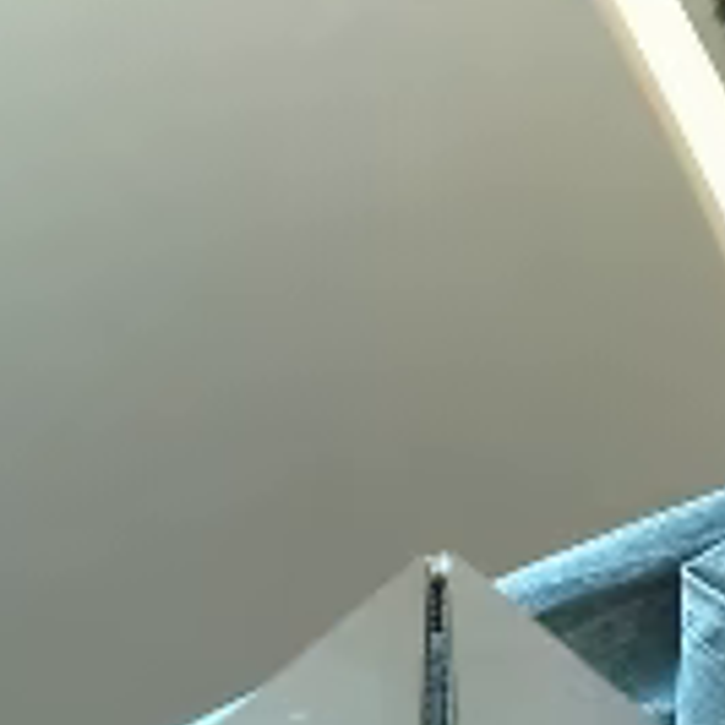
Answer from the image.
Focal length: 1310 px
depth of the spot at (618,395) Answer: ~0.591 m
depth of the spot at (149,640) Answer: ~0.495 m
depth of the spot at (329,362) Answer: ~0.560 m
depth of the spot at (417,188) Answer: ~0.606 m
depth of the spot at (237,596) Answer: ~0.509 m
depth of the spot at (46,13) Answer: ~0.591 m
